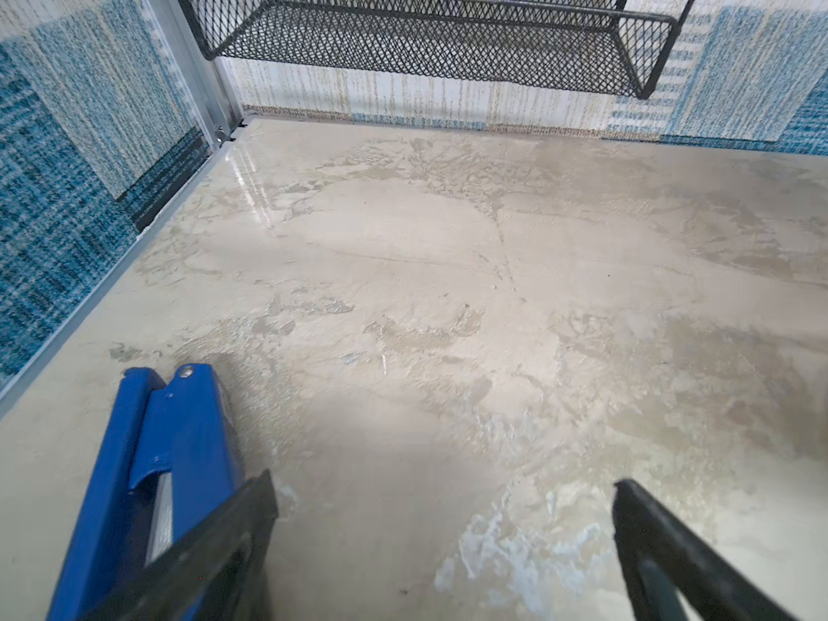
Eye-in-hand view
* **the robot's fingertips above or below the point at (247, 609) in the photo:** above
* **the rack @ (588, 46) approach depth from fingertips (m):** 0.306
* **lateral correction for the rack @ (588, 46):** right
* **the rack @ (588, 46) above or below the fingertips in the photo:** above
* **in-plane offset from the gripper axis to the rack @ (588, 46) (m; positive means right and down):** (0.134, -0.138)
